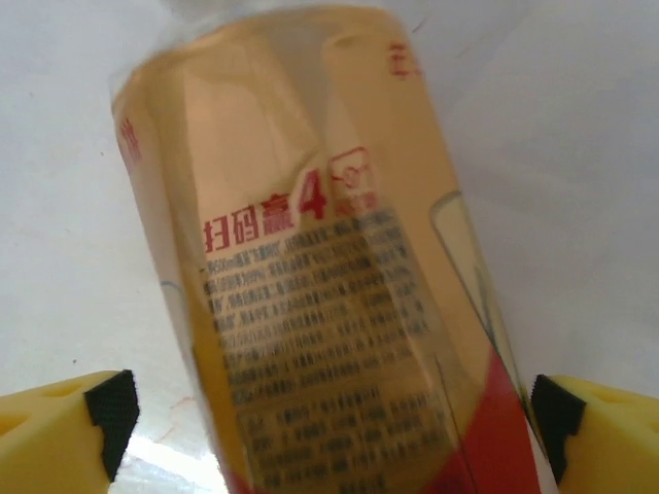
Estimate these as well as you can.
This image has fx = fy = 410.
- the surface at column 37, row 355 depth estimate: 132 mm
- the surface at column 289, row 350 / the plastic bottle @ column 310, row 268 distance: 13 mm
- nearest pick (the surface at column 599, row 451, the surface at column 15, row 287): the surface at column 599, row 451
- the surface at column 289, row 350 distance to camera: 60 mm
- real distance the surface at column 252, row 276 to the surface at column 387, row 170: 26 mm
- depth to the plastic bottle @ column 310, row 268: 60 mm
